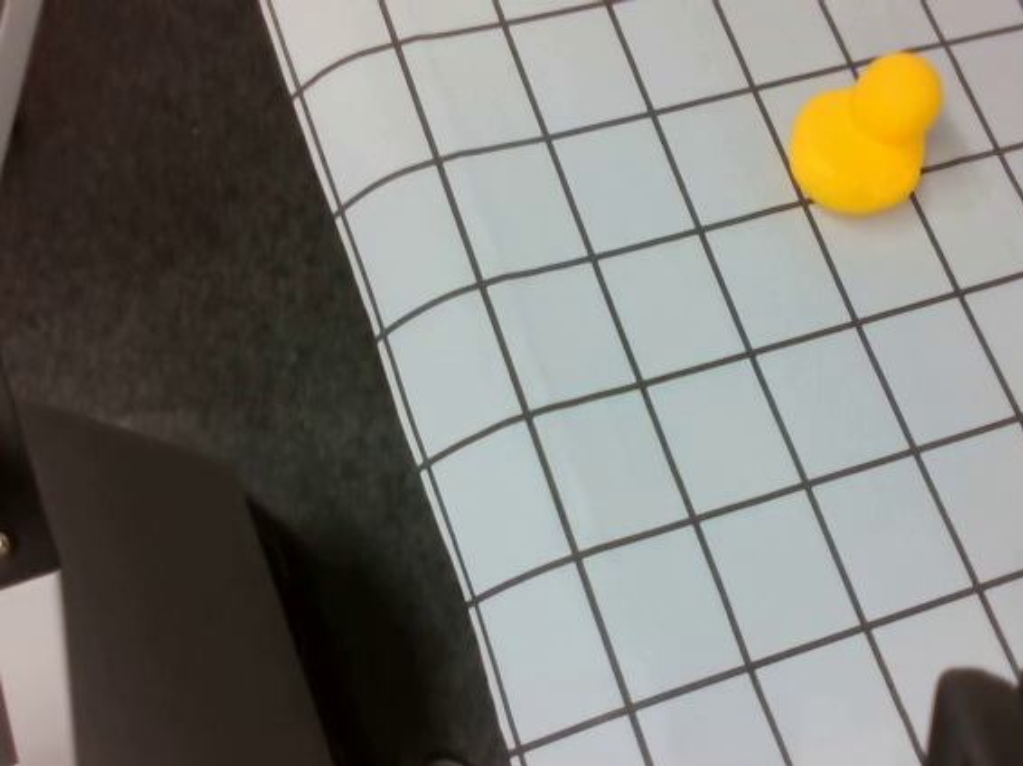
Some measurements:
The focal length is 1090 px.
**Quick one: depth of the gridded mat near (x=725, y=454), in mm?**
The depth is 362 millimeters.

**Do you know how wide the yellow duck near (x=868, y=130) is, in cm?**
Approximately 4.4 centimeters.

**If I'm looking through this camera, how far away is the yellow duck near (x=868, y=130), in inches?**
I'd say 14.8 inches.

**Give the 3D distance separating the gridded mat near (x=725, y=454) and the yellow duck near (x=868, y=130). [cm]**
About 12.2 centimeters.

